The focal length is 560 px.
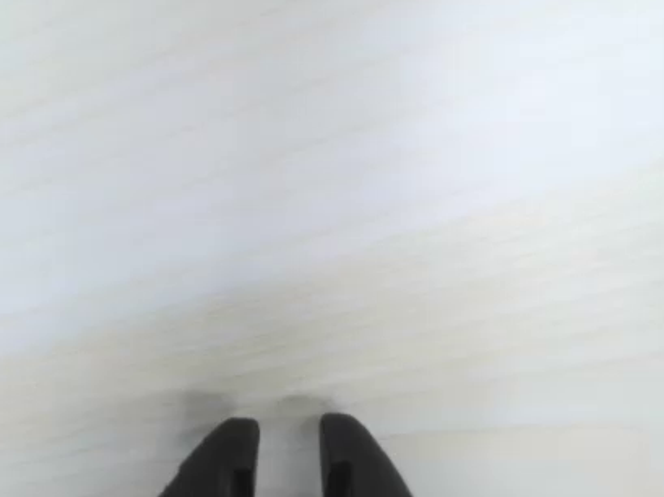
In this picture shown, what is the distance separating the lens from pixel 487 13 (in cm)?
12.4

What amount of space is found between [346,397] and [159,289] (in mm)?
47

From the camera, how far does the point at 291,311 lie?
0.403ft

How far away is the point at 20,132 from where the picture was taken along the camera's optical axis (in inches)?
4.67

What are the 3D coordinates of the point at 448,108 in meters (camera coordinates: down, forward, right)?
(-0.029, 0.124, 0.023)

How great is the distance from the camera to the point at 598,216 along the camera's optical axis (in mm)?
126

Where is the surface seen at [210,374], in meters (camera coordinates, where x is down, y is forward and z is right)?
(0.028, 0.123, -0.027)

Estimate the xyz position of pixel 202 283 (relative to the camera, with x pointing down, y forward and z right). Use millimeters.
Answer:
(8, 121, -28)

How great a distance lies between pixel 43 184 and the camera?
118mm

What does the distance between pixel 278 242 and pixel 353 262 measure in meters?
0.02

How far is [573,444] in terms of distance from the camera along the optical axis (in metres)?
0.13

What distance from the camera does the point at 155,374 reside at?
12.1 centimetres

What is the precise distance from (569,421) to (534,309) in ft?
0.08

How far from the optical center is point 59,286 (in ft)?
0.39

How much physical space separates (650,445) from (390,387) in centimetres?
5.1

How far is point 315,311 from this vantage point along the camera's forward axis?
123 millimetres

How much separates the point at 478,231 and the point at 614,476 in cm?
5.6

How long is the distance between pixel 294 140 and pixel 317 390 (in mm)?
54
